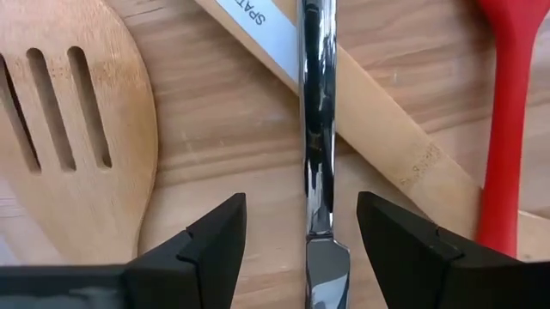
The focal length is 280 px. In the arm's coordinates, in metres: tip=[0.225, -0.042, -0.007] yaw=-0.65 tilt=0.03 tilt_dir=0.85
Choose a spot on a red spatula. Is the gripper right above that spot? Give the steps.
Red spatula: at (516, 15)
Where the gripper would land: (305, 202)
Gap right in the picture ≈ 0.065 m
Gap up in the picture ≈ 0.067 m
Picture right, in the arm's axes = (cos(yaw), sin(yaw)) = (cos(-0.65), sin(-0.65)) = (0.796, -0.605)
Picture up, in the arm's axes = (-sin(yaw), cos(yaw)) = (0.605, 0.796)
Move = gap right × picture right + gap up × picture up = 0.065 × (0.796, -0.605) + 0.067 × (0.605, 0.796) = (0.092, 0.014) m
New position = tip + move = (0.225, -0.042) + (0.092, 0.014) = (0.317, -0.028) m
Length of the move = √(0.092² + 0.014²) = 0.093 m
Lined up (within 0.02 m)? 0.093 ≥ 0.02, so no
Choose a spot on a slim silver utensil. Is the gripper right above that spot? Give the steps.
Slim silver utensil: at (327, 254)
Where the gripper would land: (305, 202)
Gap right in the picture ≈ 0.009 m
Gap up in the picture ≈ -0.018 m
Picture right, in the arm's axes = (cos(yaw), sin(yaw)) = (cos(-0.65), sin(-0.65)) = (0.796, -0.605)
Picture up, in the arm's axes = (-sin(yaw), cos(yaw)) = (0.605, 0.796)
Move = gap right × picture right + gap up × picture up = 0.009 × (0.796, -0.605) + (-0.018) × (0.605, 0.796) = (-0.004, -0.020) m
New position = tip + move = (0.225, -0.042) + (-0.004, -0.020) = (0.221, -0.062) m
Length of the move = √((-0.004)² + (-0.020)²) = 0.02040 m
Lined up (within 0.02 m)? 0.02040 ≥ 0.02, so no
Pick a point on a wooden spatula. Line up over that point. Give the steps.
Wooden spatula: at (79, 144)
Where the gripper would land: (305, 202)
Gap right in the picture ≈ -0.082 m
Gap up in the picture ≈ 0.025 m
Picture right, in the arm's axes = (cos(yaw), sin(yaw)) = (cos(-0.65), sin(-0.65)) = (0.796, -0.605)
Picture up, in the arm's axes = (-sin(yaw), cos(yaw)) = (0.605, 0.796)
Move = gap right × picture right + gap up × picture up = -0.082 × (0.796, -0.605) + 0.025 × (0.605, 0.796) = (-0.050, 0.070) m
New position = tip + move = (0.225, -0.042) + (-0.050, 0.070) = (0.175, 0.028) m
Length of the move = √((-0.050)² + 0.070²) = 0.086 m
Already lined up (within 0.02 m)? 0.086 ≥ 0.02, so no
